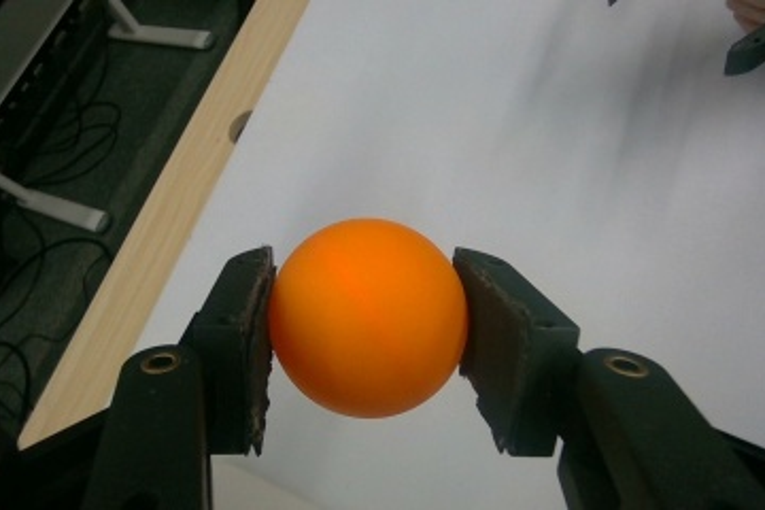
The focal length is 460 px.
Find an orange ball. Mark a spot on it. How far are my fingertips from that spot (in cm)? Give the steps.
Where the fingertips would meet: at (365, 281), depth ≈ 11.2 cm
Orange ball: at (368, 304), depth ≈ 8.2 cm
Forward = object depth - fingertip depth = 8.2 - 11.2 = -3.0 cm
Right of the fingertips ≈ -0.2 cm
Down from the fingertips ≈ 0.2 cm
Straight-line distance = sqrt(forward^2 + right^2 + down^2) = sqrt((-3.0)^2 + (-0.2)^2 + 0.2^2) = 3.0 cm
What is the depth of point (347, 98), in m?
0.476
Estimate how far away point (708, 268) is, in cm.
32.4
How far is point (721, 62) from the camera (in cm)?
37.7
